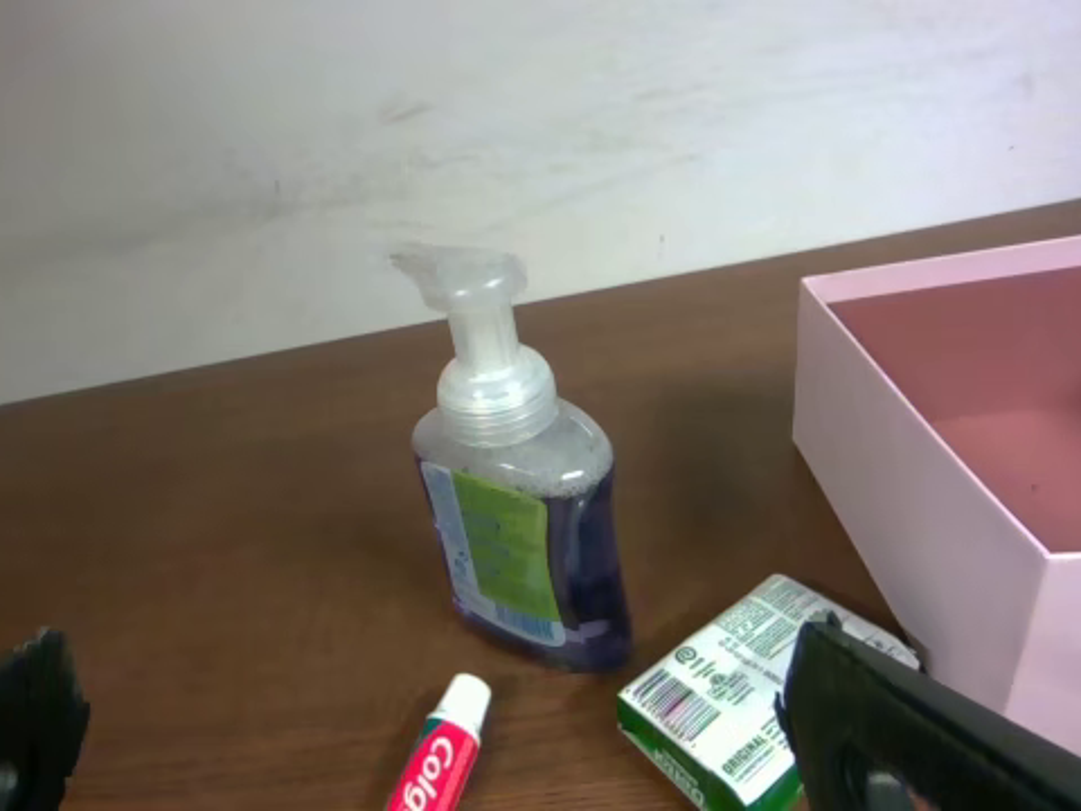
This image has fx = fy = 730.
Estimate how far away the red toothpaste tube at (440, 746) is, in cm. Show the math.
Physical span ≈ 2.1 cm
Opposite edges: (419, 737), (474, 763)
Span in the image = sqrt((474 - 419)^2 + (763 - 737)^2) = 61 px
Distance = focal length * physical span / span in the image = 730 * 2.1 / 61 = 25.1 cm
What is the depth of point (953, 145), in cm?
55.5
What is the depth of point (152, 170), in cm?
58.4
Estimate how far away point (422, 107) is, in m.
0.55
